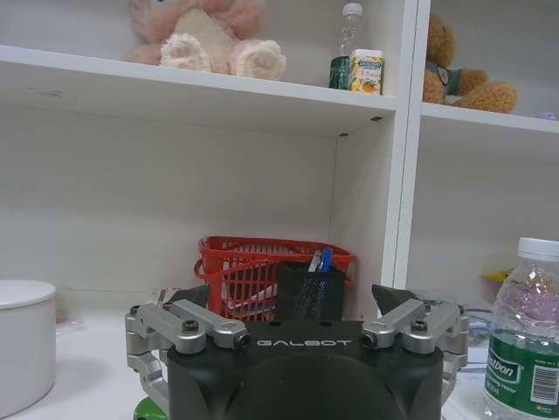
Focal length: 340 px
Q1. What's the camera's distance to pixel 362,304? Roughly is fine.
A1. 0.52m from the camera.

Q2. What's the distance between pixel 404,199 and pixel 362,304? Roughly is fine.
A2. I'd say 0.17m.

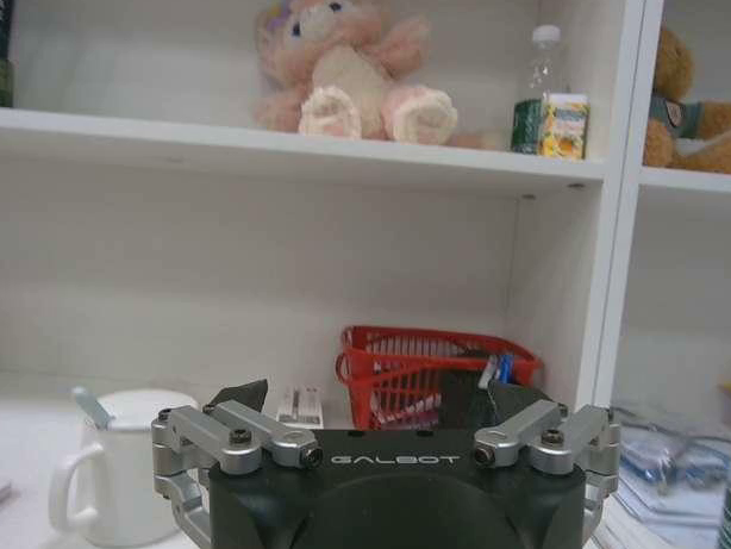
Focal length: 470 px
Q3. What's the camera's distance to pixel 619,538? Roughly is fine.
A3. 0.41m from the camera.

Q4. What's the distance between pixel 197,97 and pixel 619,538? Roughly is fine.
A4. I'd say 0.74m.

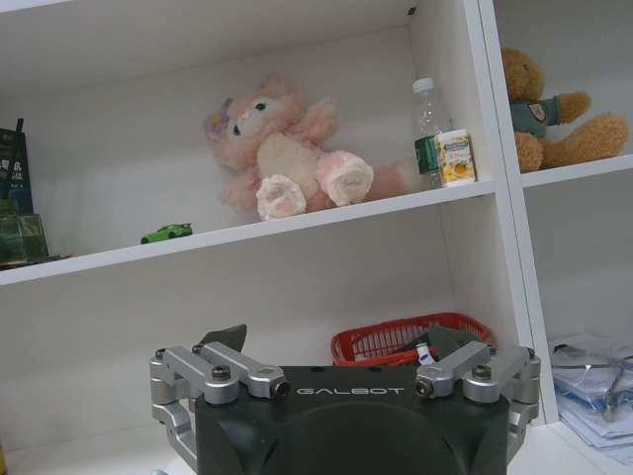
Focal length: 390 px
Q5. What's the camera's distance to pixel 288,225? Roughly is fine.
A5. 0.51m from the camera.

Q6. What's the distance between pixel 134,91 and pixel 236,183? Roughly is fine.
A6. I'd say 0.29m.

